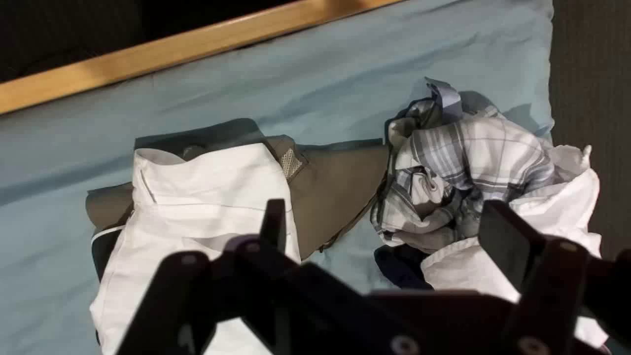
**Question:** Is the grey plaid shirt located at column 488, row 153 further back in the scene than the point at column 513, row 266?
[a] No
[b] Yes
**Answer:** b

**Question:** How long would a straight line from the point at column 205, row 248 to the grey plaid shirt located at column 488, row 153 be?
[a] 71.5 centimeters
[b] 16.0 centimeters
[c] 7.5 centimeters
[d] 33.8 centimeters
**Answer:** d

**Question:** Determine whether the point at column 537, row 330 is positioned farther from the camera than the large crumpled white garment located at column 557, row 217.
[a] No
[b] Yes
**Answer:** a

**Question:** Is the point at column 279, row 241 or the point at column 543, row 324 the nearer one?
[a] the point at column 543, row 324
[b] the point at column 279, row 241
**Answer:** a

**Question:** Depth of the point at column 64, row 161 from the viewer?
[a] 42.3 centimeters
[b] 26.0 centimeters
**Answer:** a

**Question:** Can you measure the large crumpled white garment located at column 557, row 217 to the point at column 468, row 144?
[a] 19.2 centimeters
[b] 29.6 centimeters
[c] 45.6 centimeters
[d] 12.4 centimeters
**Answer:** d

